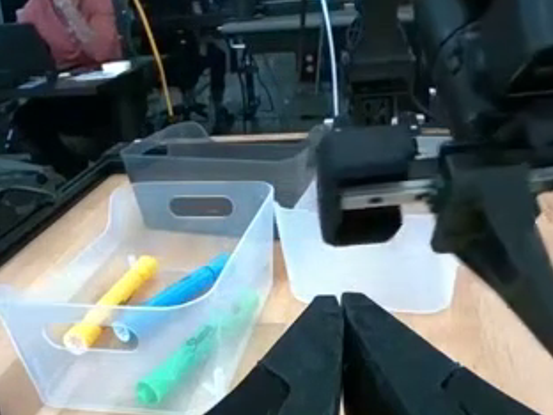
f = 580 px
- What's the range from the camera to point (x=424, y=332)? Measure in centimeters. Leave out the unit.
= 39.6
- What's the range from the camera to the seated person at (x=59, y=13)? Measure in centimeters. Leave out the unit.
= 222.6
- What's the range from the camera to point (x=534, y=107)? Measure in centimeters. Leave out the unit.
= 24.2
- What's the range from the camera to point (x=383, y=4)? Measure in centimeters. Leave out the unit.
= 63.1
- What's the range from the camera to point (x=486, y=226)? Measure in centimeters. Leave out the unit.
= 22.9
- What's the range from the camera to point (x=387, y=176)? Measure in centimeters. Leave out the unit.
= 24.1
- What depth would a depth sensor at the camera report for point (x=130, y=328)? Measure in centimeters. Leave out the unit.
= 31.2
